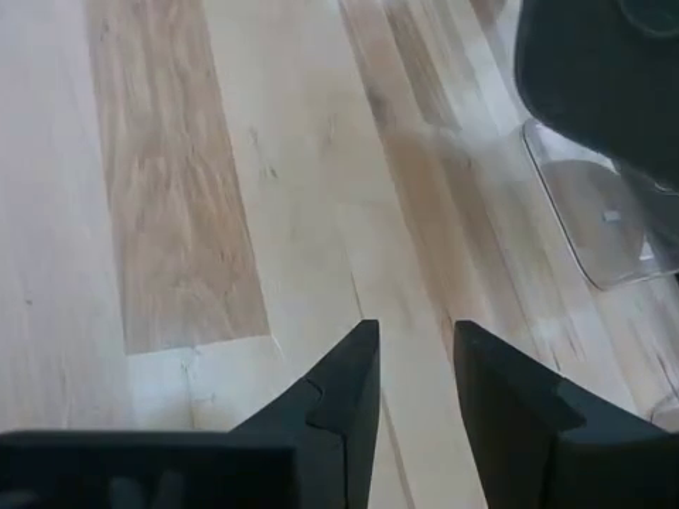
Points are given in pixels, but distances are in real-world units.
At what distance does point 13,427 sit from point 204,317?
5.5cm

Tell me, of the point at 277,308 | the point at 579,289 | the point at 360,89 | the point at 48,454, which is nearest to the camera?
the point at 48,454

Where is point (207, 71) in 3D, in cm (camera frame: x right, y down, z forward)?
(-5.4, -7.5, 19.3)

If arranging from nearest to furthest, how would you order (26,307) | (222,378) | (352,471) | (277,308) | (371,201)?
(352,471) → (26,307) → (222,378) → (277,308) → (371,201)

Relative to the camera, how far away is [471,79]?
345mm

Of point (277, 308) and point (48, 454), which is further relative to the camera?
point (277, 308)

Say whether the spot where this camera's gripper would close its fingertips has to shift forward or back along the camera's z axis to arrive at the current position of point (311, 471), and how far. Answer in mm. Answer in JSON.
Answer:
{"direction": "back", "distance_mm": 69}

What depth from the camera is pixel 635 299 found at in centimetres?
37.5

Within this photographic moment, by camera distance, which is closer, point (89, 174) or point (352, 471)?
point (352, 471)

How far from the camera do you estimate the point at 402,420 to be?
0.596 ft

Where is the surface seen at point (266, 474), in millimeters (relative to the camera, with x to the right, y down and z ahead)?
(-6, 17, 36)

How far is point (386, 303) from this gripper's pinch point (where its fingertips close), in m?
0.094

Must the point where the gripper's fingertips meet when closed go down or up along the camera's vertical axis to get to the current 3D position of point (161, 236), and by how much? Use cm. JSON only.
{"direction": "up", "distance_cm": 2.5}

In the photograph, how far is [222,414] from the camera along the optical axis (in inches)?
5.63

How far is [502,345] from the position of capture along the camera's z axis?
0.088 meters

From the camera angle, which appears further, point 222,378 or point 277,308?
point 277,308

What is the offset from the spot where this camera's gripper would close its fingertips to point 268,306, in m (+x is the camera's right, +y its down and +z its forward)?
(-0.044, -0.001, 0.059)

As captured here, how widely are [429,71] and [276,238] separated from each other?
0.193 m

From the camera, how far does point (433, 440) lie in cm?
18.7

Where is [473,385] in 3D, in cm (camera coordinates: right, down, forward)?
(2.6, 2.5, 8.7)

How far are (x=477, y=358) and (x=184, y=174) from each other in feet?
0.416

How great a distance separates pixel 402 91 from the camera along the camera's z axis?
27.8 centimetres

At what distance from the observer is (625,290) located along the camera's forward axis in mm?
369

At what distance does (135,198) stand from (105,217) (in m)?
0.012

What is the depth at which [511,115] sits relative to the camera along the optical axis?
0.364 meters

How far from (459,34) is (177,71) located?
0.262 metres
